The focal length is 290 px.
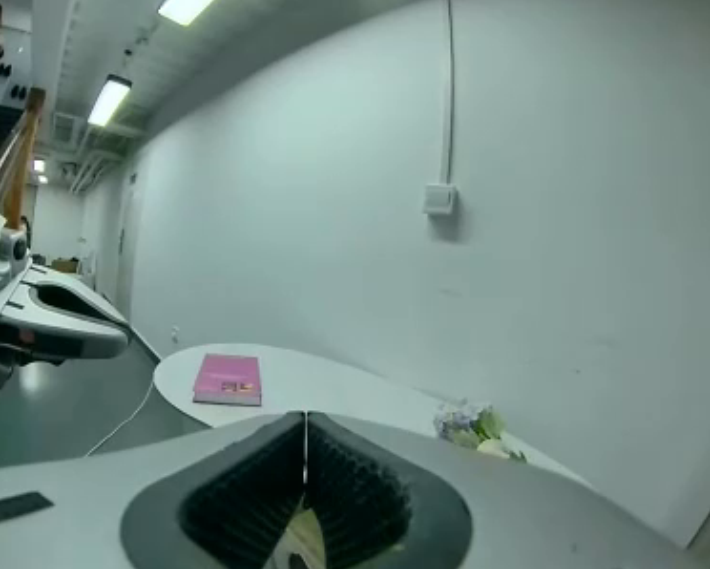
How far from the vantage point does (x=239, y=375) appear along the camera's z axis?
2.330ft

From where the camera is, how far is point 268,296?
1.25 metres

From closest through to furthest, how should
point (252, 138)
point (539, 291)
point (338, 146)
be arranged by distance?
point (539, 291)
point (338, 146)
point (252, 138)

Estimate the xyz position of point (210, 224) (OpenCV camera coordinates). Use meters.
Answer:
(-0.840, -0.350, 1.531)

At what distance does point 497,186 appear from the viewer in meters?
0.75

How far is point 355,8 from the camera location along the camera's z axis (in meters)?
0.98

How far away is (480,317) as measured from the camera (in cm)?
79.2

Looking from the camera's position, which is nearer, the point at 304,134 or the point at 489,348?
the point at 489,348

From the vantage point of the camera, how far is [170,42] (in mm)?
1391

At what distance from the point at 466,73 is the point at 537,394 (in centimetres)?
96.4

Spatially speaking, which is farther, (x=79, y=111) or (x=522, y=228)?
(x=79, y=111)

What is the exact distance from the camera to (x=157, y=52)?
1460 millimetres

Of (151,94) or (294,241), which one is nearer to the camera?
(294,241)

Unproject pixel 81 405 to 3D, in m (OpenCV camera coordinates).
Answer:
(-1.638, 0.784, 1.241)

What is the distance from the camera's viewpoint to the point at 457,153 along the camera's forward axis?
0.81 m

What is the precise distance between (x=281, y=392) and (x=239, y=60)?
6.359 ft

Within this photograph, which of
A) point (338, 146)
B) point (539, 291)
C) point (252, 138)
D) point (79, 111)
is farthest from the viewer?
point (79, 111)

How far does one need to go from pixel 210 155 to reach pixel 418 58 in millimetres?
1342

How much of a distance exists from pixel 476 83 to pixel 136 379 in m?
2.60

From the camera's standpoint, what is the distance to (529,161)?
2.305 feet

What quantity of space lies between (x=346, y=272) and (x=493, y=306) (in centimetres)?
49.8

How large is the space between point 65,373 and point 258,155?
2102 mm

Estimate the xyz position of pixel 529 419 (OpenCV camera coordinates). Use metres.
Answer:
(0.481, 0.367, 0.708)
